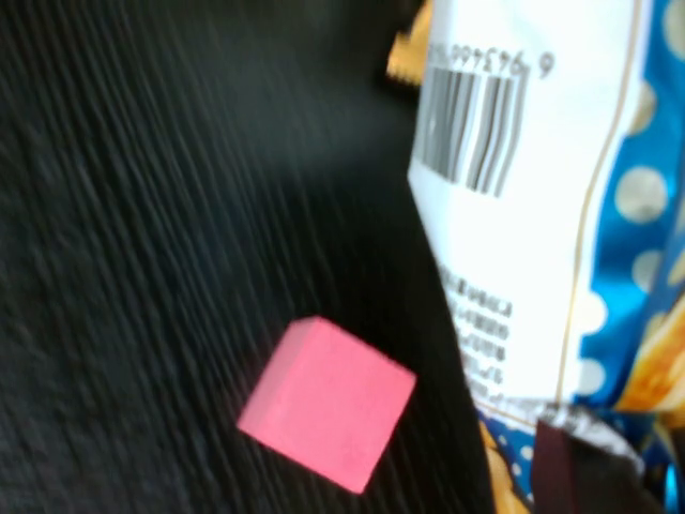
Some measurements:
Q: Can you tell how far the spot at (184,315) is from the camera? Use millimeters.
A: Around 203 millimeters.
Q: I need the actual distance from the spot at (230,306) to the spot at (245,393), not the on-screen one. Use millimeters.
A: ~28 millimeters
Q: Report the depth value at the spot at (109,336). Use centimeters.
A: That's 19.5 centimeters.
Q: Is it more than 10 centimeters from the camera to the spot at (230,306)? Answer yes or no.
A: Yes.
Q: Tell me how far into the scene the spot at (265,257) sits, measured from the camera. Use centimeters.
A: That's 21.3 centimeters.
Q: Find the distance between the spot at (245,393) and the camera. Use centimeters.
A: Around 20.8 centimeters.
